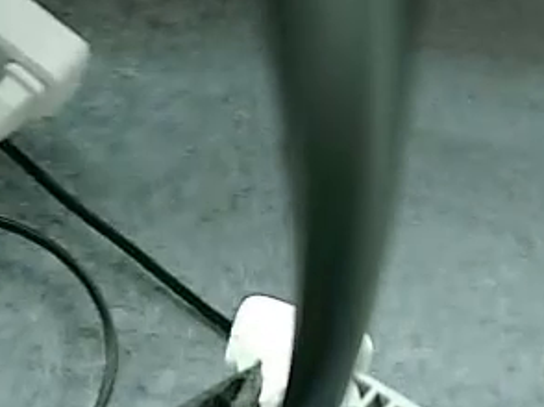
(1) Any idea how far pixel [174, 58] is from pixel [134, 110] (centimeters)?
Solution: 4.0
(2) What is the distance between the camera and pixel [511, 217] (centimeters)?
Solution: 40.6
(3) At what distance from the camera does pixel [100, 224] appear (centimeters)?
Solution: 30.4
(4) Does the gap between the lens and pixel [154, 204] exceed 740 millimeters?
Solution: Nope.
